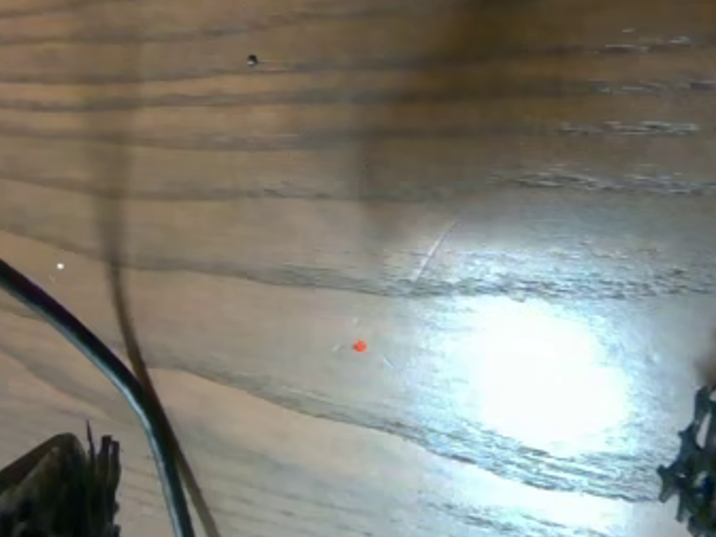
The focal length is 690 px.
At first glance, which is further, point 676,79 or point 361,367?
point 361,367

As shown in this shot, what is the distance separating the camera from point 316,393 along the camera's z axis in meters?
0.148

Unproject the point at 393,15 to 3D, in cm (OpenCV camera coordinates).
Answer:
(0.6, -4.0, 10.8)

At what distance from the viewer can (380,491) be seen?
151 mm

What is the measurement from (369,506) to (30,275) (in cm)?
10.5

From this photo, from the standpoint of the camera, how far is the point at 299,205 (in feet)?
0.431

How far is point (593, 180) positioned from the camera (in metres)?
0.103

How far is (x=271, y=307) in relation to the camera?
14.5cm

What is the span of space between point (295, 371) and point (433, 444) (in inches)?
1.29

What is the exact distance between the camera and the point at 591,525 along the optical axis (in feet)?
0.419

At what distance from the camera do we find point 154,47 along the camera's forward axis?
133 mm

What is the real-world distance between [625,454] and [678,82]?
6.3cm

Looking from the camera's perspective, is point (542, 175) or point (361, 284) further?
point (361, 284)

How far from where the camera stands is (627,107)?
9.7 cm

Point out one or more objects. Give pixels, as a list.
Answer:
- cable (28, 290)

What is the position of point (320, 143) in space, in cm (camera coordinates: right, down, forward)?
(-0.7, -2.3, 12.4)

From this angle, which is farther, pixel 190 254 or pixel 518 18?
pixel 190 254
